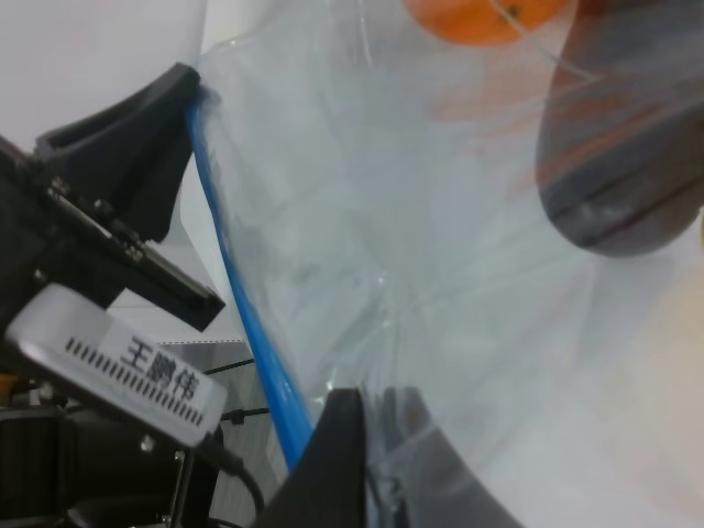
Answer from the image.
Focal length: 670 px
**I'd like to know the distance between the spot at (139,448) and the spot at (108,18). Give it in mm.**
539 mm.

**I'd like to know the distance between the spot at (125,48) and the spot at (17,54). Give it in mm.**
129 mm.

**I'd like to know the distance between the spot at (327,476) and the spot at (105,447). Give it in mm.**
579 mm.

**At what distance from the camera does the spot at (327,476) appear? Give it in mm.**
86 mm.

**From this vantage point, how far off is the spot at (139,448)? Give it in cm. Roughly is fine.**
61 cm.

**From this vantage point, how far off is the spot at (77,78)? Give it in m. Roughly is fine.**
0.88 m.

